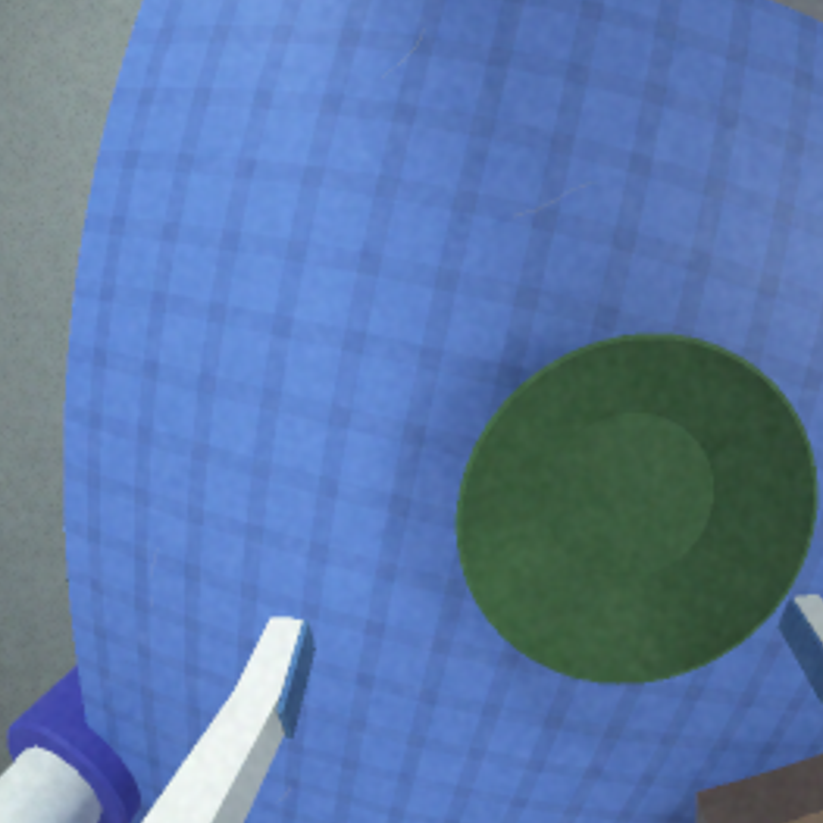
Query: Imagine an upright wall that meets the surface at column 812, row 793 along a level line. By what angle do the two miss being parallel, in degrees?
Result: 1°
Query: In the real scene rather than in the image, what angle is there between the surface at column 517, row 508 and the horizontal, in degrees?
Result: 42°
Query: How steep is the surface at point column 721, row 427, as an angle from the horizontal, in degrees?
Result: 41°
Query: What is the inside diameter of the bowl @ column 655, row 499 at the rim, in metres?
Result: 0.11m
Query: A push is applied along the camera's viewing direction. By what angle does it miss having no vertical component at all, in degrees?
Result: 76°
